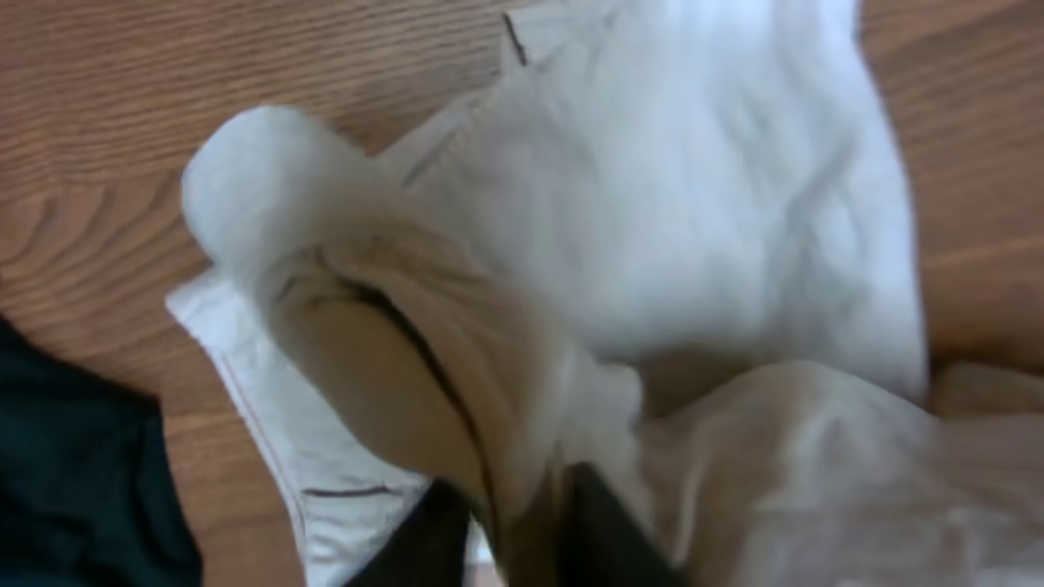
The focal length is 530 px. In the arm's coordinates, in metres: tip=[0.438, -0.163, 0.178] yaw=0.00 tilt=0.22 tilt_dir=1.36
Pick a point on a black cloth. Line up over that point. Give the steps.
Black cloth: at (74, 473)
Where the gripper would land: (506, 276)
Gap right in the image ≈ -0.232 m
Gap up in the image ≈ -0.106 m
Image right, in the arm's axes = (cos(yaw), sin(yaw)) = (cos(0.00), sin(0.00)) = (1.000, 0.000)
Image up, in the arm's axes = (-sin(yaw), cos(yaw)) = (0.000, 1.000)
Move = gap right · image right + gap up · image up = -0.232 · (1.000, 0.000) + (-0.106) · (0.000, 1.000) = (-0.232, -0.106) m
Target = tip + move = (0.438, -0.163) + (-0.232, -0.106) = (0.206, -0.269) m
Distance to move = √((-0.232)² + (-0.106)²) = 0.255 m
Lined up before the move (within 0.02 m)? 0.255 ≥ 0.02, so no
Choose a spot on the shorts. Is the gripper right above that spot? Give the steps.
Shorts: at (702, 214)
Where the gripper would land: (506, 276)
Gap right in the image ≈ 0.090 m
Gap up in the image ≈ 0.034 m
Image right, in the arm's axes = (cos(yaw), sin(yaw)) = (cos(0.00), sin(0.00)) = (1.000, 0.000)
Image up, in the arm's axes = (-sin(yaw), cos(yaw)) = (0.000, 1.000)
Move = gap right · image right + gap up · image up = 0.090 · (1.000, 0.000) + 0.034 · (0.000, 1.000) = (0.090, 0.034) m
Target = tip + move = (0.438, -0.163) + (0.090, 0.034) = (0.528, -0.129) m
Distance to move = √(0.090² + 0.034²) = 0.096 m
Lined up (within 0.02 m)? 0.096 ≥ 0.02, so no
